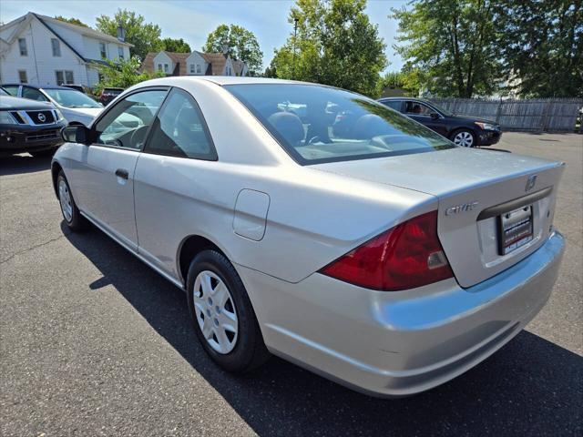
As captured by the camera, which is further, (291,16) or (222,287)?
(291,16)

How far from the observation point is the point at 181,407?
6.53ft

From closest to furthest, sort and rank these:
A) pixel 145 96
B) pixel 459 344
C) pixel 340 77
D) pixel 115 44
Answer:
pixel 459 344 → pixel 145 96 → pixel 340 77 → pixel 115 44

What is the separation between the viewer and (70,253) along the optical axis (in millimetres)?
3904

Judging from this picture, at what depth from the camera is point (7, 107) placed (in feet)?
27.0

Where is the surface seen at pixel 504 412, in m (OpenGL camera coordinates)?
(1.06, -0.97, -1.97)

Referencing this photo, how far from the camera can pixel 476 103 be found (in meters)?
24.0

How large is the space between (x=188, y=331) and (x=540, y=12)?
3213 cm

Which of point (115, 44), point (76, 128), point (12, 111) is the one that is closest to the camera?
point (76, 128)

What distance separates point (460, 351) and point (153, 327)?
1.97 meters

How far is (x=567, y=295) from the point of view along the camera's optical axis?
124 inches

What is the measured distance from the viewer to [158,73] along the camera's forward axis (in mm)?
30391

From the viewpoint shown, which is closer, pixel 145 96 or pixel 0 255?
pixel 145 96

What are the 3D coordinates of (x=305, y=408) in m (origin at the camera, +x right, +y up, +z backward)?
(0.07, -0.96, -2.00)

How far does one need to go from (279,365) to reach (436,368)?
106cm

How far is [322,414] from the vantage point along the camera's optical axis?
195 centimetres

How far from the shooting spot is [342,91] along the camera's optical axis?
10.2 ft

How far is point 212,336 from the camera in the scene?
88.7 inches

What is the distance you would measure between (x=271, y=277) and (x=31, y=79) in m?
45.4

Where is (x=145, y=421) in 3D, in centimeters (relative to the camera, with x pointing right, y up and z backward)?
(-70, -98, -191)

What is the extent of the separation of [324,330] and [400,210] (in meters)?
0.57

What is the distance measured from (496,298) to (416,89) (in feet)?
119
